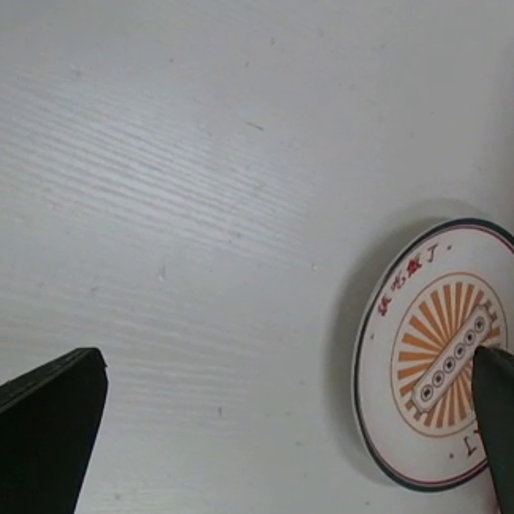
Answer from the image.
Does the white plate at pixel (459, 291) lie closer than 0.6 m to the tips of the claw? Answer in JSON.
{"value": true}

